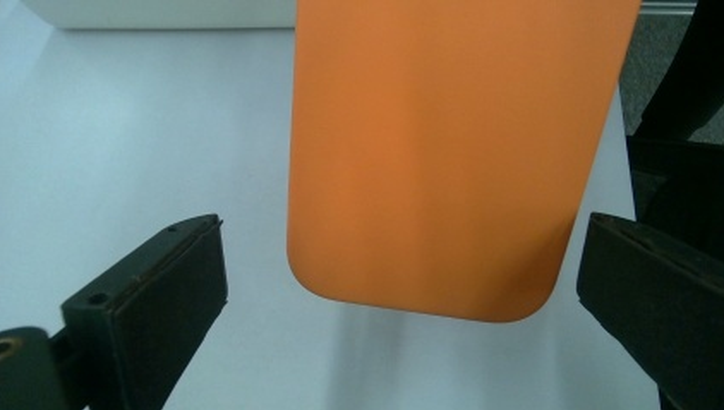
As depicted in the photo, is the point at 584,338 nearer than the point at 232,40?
Yes

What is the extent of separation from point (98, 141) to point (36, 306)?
10.0 centimetres

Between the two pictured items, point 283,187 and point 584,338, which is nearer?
point 584,338

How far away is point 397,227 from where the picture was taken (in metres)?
0.098

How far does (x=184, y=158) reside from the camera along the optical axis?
21.9 cm

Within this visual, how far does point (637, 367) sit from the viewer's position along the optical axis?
0.507 ft

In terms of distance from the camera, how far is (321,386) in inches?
6.44

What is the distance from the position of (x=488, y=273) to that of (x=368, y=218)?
0.116 feet

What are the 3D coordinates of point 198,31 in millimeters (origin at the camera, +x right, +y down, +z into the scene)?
(-114, -121, 259)

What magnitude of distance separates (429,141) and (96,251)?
20.0cm

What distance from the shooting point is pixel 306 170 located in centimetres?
9.5

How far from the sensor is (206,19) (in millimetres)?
245

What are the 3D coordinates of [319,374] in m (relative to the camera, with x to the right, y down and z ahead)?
(-0.019, 0.076, 0.165)

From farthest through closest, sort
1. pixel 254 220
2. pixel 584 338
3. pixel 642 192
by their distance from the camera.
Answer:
pixel 642 192
pixel 254 220
pixel 584 338

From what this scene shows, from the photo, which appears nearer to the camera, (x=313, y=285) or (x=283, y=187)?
(x=313, y=285)

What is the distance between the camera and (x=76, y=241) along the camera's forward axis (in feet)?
0.674

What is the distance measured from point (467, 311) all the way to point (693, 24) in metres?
0.373

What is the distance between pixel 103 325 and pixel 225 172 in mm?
168

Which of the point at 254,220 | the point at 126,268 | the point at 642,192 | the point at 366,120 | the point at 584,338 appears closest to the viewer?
the point at 126,268

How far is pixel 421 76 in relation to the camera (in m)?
0.087

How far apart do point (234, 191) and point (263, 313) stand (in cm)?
7.0

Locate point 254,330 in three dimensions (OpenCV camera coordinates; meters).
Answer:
(-0.051, 0.059, 0.176)

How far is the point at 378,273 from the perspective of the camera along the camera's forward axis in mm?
103
